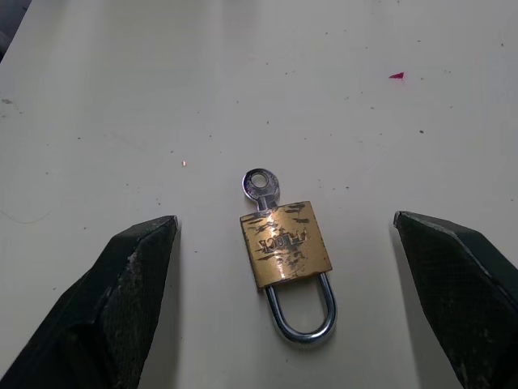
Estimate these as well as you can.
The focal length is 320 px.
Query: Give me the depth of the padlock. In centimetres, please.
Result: Roughly 9.9 cm.
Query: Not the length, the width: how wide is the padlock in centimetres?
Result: Roughly 2.3 cm.
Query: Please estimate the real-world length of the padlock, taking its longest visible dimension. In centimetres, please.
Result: Roughly 5.8 cm.
